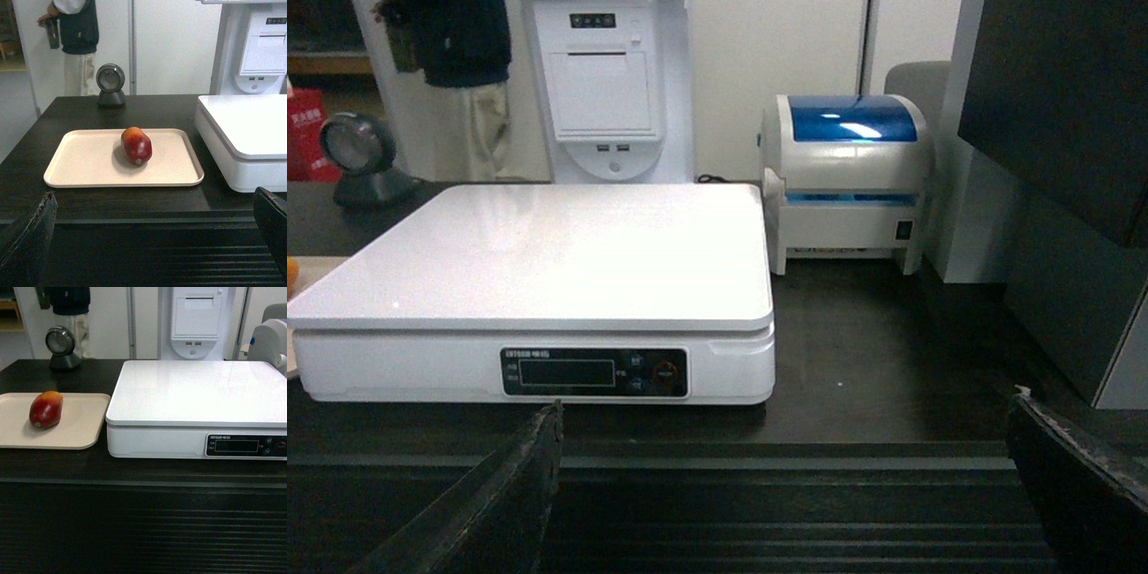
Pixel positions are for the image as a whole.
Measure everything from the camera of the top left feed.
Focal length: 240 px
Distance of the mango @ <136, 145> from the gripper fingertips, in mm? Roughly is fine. 375 mm from the fingertips.
